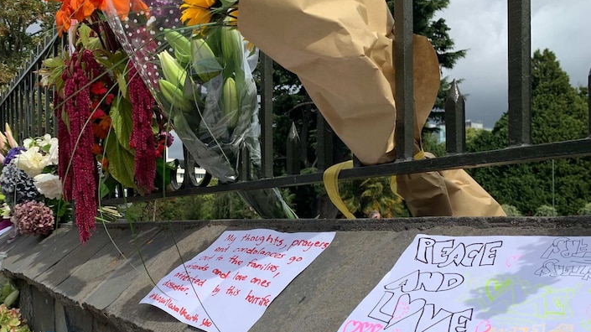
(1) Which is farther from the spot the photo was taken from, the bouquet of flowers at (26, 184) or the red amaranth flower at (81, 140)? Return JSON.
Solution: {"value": "bouquet of flowers"}
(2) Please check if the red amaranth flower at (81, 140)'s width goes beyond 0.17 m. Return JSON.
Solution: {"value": false}
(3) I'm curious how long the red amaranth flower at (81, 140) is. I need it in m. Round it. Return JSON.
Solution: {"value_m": 0.4}
